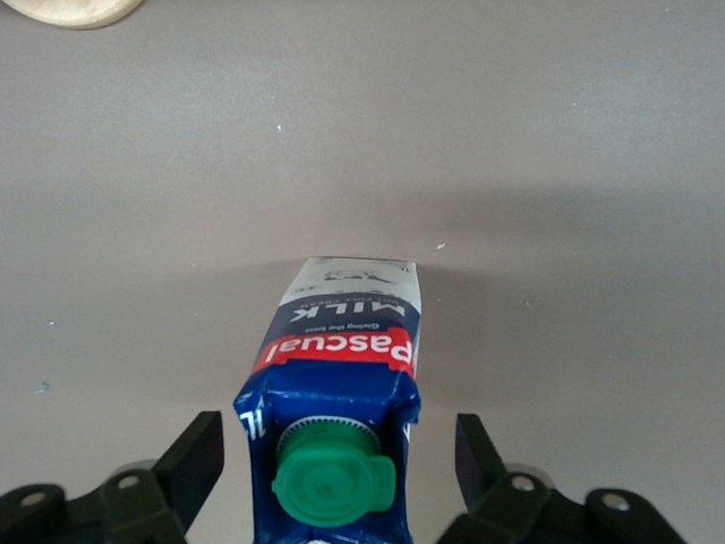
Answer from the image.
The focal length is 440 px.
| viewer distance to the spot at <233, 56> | 10.9 inches |
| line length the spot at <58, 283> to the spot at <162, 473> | 10.6 inches |
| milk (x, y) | <339, 362> |
